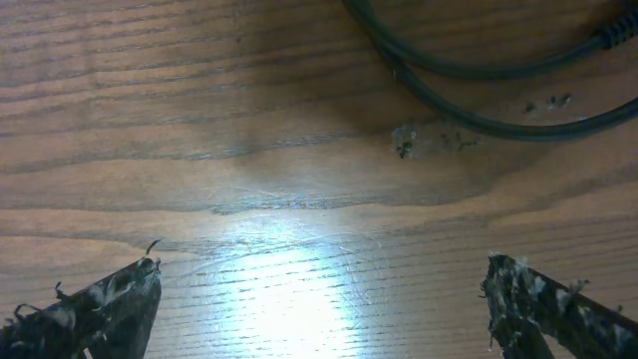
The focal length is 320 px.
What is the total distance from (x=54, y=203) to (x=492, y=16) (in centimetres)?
21.8

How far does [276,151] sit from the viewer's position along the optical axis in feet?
0.48

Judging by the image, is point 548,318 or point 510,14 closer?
point 548,318

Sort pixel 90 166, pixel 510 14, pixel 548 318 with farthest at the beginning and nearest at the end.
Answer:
1. pixel 90 166
2. pixel 510 14
3. pixel 548 318

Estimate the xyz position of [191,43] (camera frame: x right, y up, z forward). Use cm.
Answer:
(-5.4, 5.8, 14.0)

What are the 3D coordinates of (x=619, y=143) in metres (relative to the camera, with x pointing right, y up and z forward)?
(0.131, 0.015, 0.138)

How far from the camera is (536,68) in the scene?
0.13 m

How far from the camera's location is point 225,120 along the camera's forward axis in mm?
145

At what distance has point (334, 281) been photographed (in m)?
0.16

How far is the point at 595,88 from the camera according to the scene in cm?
13.5

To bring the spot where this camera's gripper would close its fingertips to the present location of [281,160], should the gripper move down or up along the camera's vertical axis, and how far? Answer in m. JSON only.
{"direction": "up", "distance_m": 0.043}

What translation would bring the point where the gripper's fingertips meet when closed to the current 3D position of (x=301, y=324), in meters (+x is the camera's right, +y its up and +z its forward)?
(-0.007, -0.039, 0.068)

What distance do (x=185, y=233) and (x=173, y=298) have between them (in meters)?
0.04

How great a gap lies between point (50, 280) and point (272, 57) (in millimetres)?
161

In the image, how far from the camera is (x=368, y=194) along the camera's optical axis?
0.15 meters

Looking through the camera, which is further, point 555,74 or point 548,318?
point 555,74

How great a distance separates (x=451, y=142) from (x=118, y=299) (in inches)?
5.22

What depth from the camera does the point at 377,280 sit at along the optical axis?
0.512 feet

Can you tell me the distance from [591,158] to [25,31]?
0.840 feet

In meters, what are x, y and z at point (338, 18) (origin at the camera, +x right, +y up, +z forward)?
(0.009, 0.067, 0.135)

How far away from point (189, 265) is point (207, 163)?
2.08 inches

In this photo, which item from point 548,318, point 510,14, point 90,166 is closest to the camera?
point 548,318

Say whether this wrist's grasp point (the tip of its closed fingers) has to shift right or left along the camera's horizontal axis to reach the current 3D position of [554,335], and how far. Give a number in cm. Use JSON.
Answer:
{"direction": "right", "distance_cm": 5.2}

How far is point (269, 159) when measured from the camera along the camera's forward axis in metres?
0.15

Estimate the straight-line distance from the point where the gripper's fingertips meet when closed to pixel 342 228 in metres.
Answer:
0.06

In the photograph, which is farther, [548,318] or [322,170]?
[322,170]

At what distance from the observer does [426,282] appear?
155 mm
